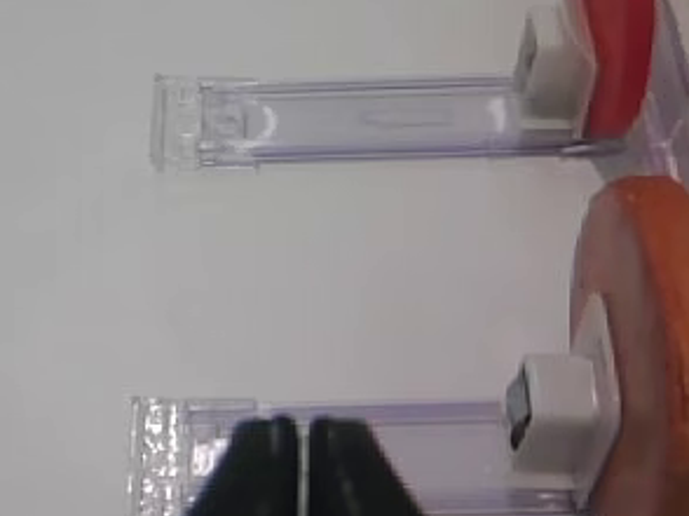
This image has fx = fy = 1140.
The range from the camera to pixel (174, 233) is 34.1 centimeters.
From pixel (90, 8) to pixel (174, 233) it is 9.8 centimeters.
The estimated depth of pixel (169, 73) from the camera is 37.1 centimeters.
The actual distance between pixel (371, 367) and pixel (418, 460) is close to 2.9 centimeters.
